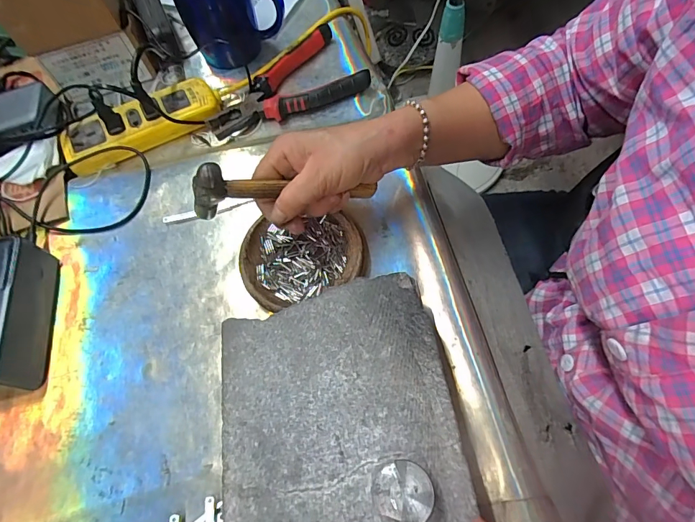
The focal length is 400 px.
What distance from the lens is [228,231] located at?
404 mm

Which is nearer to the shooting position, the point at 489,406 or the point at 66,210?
the point at 489,406

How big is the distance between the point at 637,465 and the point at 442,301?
0.186m

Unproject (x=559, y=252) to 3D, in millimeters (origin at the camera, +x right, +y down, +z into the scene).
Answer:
(235, -10, 441)

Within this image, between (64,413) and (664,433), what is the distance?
428mm

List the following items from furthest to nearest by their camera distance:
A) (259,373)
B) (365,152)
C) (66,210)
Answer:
(66,210) → (365,152) → (259,373)

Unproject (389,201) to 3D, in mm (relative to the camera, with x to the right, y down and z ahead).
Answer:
(43, -61, 408)

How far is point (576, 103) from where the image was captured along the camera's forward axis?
0.345 meters

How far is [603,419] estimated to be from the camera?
12.45 inches

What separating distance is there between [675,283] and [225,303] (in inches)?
13.05

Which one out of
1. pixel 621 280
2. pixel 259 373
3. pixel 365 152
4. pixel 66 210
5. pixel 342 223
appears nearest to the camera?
pixel 621 280

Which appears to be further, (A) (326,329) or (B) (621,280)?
(A) (326,329)

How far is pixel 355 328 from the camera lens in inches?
11.74

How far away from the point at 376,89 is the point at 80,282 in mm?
392

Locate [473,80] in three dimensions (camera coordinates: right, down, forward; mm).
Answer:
(111, -157, 344)

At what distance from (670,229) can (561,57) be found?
0.197 m

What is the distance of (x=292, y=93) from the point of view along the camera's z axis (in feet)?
1.593

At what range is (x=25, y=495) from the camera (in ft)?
1.049

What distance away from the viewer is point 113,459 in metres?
0.326

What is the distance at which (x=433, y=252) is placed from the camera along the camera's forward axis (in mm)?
377

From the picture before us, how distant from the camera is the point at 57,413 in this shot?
13.55 inches

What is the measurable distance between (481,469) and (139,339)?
30.3 cm
